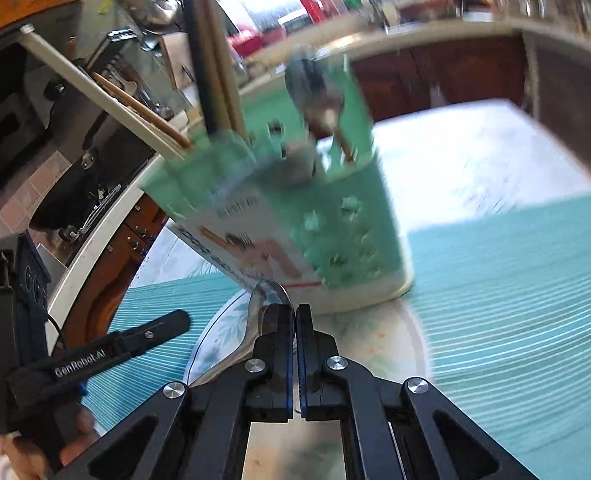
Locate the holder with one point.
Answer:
(322,222)

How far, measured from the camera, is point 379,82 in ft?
1.936

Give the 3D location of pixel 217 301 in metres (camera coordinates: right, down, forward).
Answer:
(-0.073, 0.057, 0.230)

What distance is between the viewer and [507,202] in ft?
0.506

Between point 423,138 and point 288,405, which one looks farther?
point 423,138

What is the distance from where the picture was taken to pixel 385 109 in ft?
2.124

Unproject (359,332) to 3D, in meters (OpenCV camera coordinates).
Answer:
(0.040, 0.057, 0.150)

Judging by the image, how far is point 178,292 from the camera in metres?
0.269

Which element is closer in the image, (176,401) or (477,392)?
(176,401)

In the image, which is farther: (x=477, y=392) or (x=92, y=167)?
(x=92, y=167)

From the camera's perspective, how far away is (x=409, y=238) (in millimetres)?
180

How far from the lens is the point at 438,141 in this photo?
0.805ft

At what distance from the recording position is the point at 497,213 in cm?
15.4

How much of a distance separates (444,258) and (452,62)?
0.700 m

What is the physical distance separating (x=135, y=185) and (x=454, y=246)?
2.097 feet

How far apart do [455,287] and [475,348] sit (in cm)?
4.2

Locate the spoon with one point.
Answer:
[267, 298]

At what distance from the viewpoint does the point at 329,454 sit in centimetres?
10.3

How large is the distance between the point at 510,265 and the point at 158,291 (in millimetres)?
361
